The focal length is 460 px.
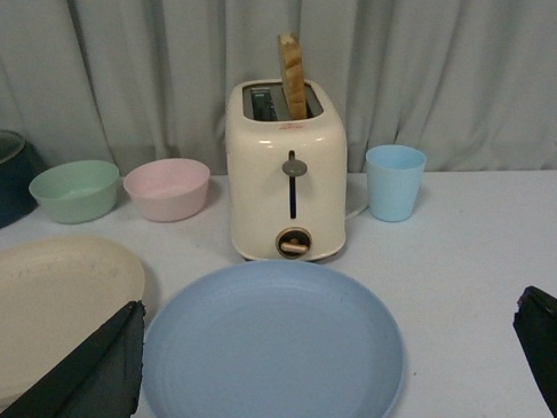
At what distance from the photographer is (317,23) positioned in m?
0.57

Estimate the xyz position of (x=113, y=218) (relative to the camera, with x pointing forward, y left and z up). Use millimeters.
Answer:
(625, 227, -13)

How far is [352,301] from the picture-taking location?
0.46 m

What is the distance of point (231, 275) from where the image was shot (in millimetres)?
479

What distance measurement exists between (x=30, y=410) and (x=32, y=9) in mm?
634

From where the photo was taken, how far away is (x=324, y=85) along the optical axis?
61.8 centimetres

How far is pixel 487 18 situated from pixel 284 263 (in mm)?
410

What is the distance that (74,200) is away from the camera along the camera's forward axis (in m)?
0.59

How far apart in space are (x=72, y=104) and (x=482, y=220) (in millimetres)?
590

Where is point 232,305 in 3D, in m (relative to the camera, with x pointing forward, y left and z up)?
(0.465, 0.047, -0.098)

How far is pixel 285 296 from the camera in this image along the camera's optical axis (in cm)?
47.6

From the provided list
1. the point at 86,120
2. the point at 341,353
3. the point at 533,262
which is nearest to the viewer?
the point at 341,353

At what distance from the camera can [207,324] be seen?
0.44 meters

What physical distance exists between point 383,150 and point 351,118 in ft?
0.25

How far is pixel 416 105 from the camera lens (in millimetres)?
635

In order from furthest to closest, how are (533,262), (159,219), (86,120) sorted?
(86,120)
(159,219)
(533,262)

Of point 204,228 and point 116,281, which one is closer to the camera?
point 116,281

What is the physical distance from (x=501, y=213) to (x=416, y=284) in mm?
204

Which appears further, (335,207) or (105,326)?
(335,207)

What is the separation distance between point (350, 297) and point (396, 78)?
31.8 centimetres

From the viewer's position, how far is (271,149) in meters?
0.45

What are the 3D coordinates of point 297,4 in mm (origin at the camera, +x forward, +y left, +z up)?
(581, -25, 264)

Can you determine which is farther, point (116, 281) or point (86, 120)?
point (86, 120)
